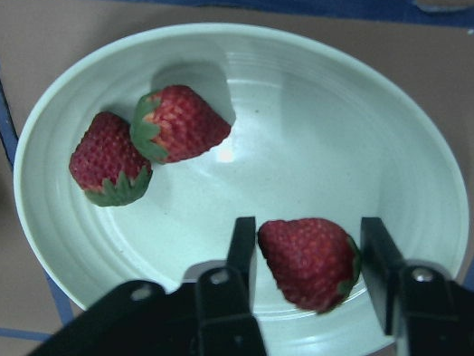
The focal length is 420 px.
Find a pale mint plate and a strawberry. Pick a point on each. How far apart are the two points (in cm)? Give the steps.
Pale mint plate: at (327, 142), depth ~ 17.8 cm
Strawberry: at (313, 258), depth ~ 13.0 cm
Difference in the image plane ~ 3.6 cm
Depth difference = 17.8 - 13.0 = 4.8 cm
Straight-line distance = sqrt(difference in the image plane**2 + depth difference**2) = sqrt(3.6**2 + 4.8**2) = 6.0 cm
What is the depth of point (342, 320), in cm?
22.5
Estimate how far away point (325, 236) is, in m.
0.133
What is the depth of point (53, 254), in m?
0.204
